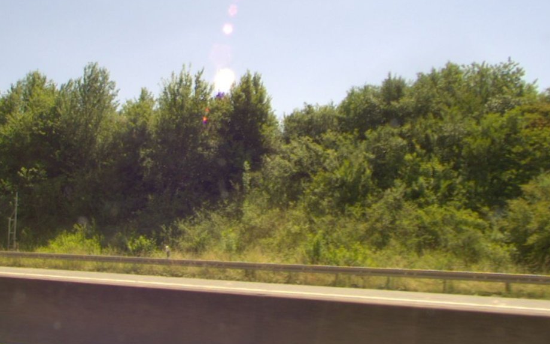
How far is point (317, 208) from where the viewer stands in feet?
106

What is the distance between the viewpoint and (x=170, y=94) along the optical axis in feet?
126

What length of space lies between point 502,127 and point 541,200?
15.8 ft

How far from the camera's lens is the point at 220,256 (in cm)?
3011

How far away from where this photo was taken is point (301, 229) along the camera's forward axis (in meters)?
30.6

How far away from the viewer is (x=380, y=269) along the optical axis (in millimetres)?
23394

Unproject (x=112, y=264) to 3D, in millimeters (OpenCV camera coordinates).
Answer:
(-8120, 4424, 28305)

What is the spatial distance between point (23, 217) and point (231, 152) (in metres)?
16.6

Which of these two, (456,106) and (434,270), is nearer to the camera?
(434,270)

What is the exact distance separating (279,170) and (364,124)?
221 inches

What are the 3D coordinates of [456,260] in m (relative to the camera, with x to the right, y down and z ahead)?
(7.47, 3.64, 26.24)

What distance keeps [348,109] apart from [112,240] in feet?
54.4

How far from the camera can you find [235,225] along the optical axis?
33.0 m

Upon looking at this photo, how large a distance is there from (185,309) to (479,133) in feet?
91.4

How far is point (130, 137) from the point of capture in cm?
3802

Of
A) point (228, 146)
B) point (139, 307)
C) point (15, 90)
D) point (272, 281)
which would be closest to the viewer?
point (139, 307)

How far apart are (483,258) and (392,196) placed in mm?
6091

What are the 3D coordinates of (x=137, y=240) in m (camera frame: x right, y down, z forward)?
(-7.43, 3.54, 31.03)

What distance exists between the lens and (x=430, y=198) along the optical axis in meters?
30.3

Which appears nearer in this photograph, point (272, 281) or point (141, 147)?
point (272, 281)

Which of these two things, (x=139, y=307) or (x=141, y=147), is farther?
(x=141, y=147)

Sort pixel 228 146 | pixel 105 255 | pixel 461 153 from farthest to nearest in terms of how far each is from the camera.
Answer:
pixel 228 146, pixel 461 153, pixel 105 255

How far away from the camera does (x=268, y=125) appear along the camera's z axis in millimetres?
40486
